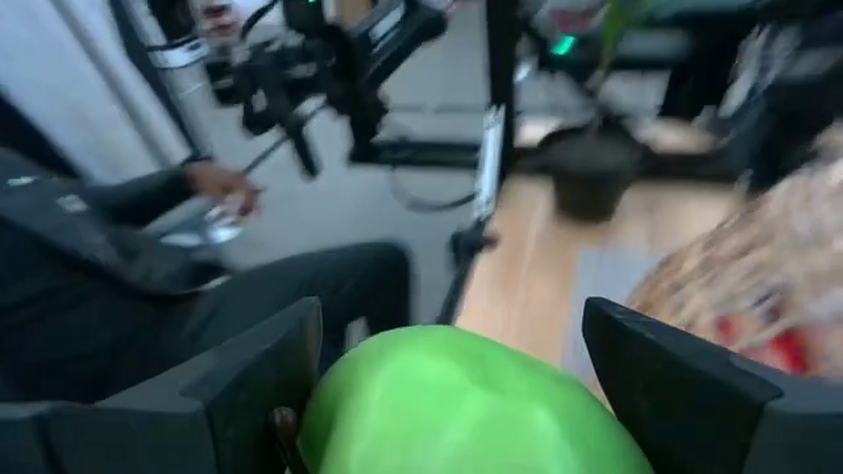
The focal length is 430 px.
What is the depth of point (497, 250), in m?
0.530
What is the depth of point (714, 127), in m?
0.663
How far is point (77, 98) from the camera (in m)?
1.655
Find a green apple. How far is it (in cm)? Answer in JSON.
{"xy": [437, 403], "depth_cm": 7.3}
